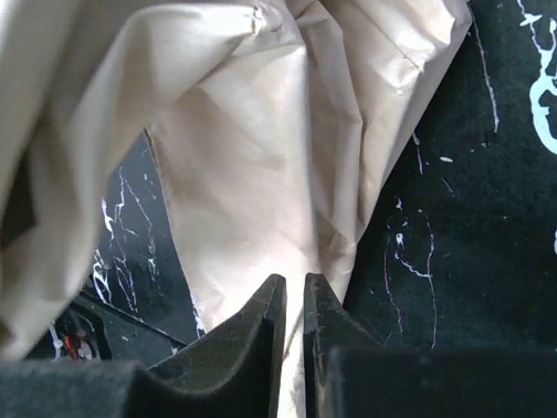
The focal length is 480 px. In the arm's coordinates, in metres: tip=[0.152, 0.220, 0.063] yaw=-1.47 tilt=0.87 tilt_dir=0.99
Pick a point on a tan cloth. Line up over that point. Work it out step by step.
Tan cloth: at (266, 58)
Where the gripper would land: (385, 238)
Error right in the picture ≈ -0.008 m
Error up in the picture ≈ 0.066 m
Picture right, in the arm's axes = (cos(yaw), sin(yaw)) = (cos(-1.47), sin(-1.47)) = (0.101, -0.995)
Picture up, in the arm's axes = (-sin(yaw), cos(yaw)) = (0.995, 0.101)
Move = error right · picture right + error up · picture up = -0.008 · (0.101, -0.995) + 0.066 · (0.995, 0.101) = (0.065, 0.015) m
New position = tip + move = (0.152, 0.220) + (0.065, 0.015) = (0.217, 0.235) m
Length of the move = √(0.065² + 0.015²) = 0.067 m
Lined up before the move (within 0.02 m)? 0.067 ≥ 0.02, so no
